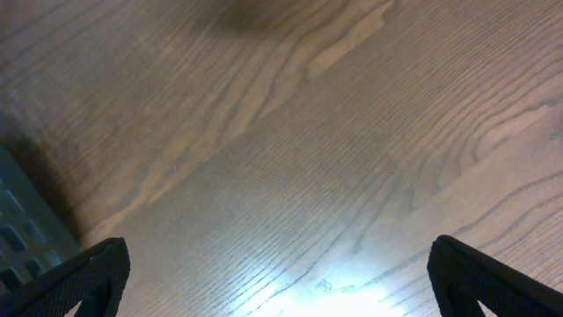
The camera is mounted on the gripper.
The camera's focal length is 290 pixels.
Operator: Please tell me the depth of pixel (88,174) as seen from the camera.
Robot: Around 31.7 cm.
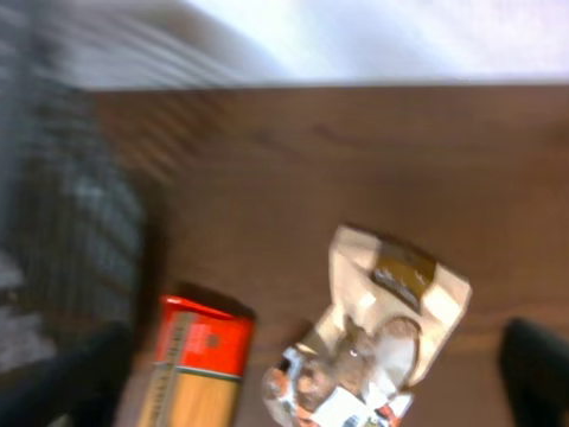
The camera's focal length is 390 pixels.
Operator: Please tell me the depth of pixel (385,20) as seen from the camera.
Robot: Around 43.2 cm.
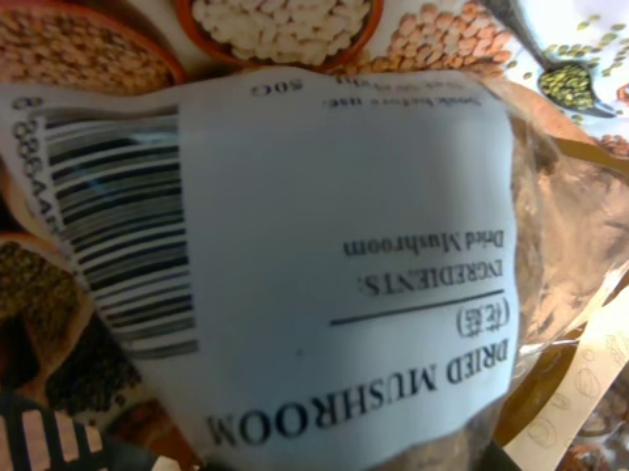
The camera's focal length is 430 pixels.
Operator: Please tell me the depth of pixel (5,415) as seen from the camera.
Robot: Around 17.1 cm.
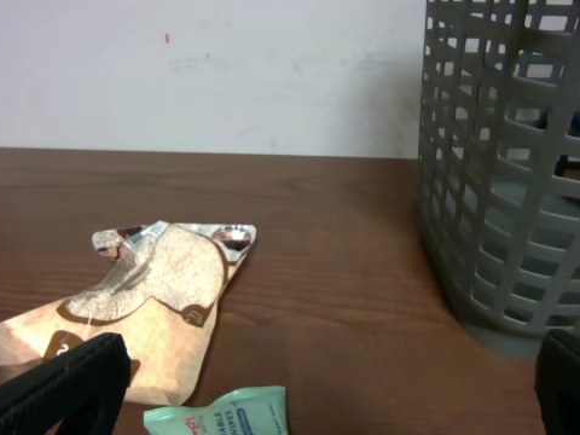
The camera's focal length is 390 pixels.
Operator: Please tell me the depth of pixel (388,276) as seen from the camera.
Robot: Around 37.5 cm.
